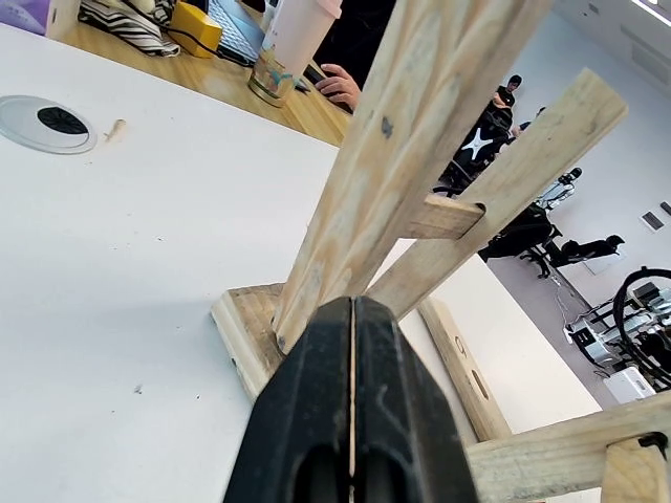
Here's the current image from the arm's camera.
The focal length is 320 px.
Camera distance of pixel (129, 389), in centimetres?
15.7
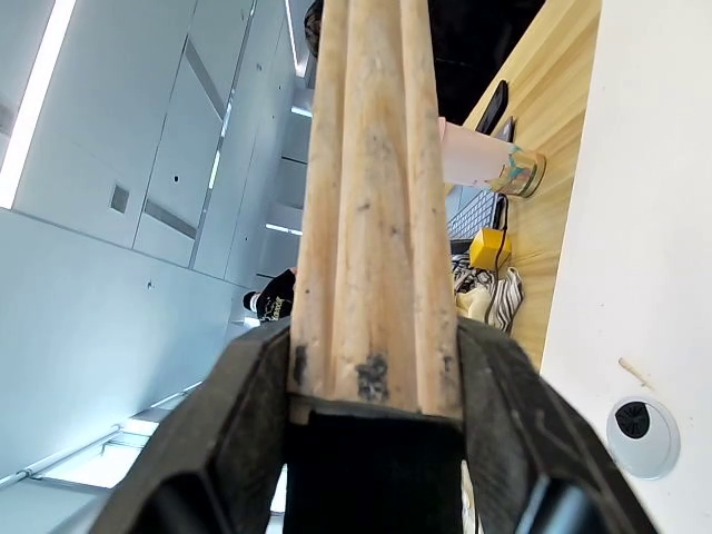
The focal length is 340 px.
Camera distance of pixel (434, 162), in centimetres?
9.7
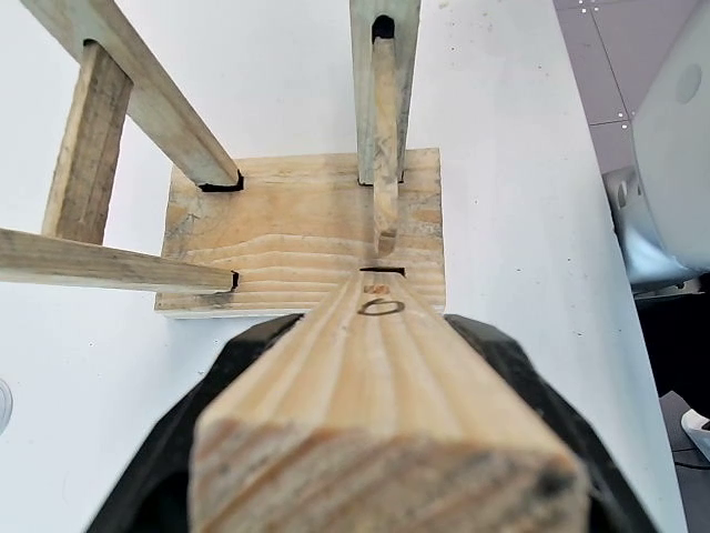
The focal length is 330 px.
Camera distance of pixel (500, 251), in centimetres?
28.1
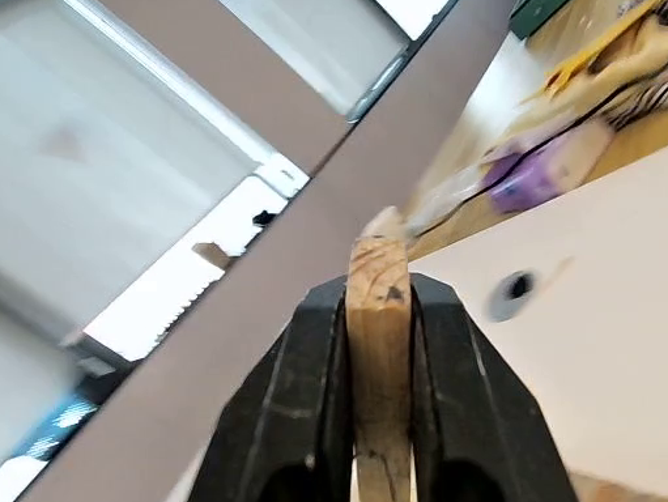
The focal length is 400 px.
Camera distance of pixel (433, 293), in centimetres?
7.7
